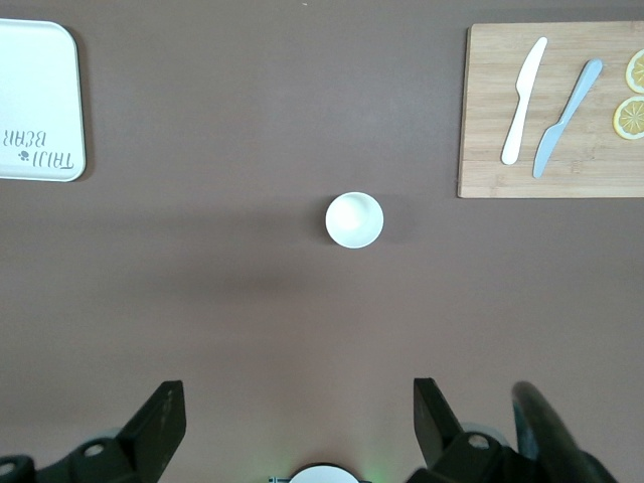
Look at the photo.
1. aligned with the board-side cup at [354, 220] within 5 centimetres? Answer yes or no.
no
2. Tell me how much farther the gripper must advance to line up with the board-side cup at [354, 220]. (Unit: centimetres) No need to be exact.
43 centimetres
